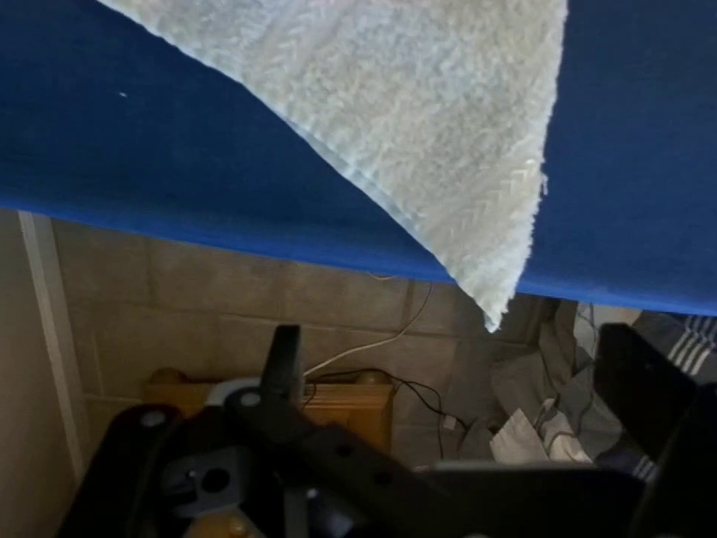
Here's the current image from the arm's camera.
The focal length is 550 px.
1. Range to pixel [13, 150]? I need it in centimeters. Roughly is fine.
I'd estimate 21 centimeters.
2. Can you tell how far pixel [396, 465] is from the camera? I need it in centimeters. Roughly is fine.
Close to 9 centimeters.
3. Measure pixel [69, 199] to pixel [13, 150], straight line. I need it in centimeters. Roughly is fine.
Best guess: 3 centimeters.
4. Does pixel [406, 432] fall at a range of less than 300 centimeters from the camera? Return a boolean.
True
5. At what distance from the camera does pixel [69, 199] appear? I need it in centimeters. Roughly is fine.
Its depth is about 22 centimeters.
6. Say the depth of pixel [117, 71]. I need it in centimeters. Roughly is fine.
Pixel [117, 71] sits about 20 centimeters away.
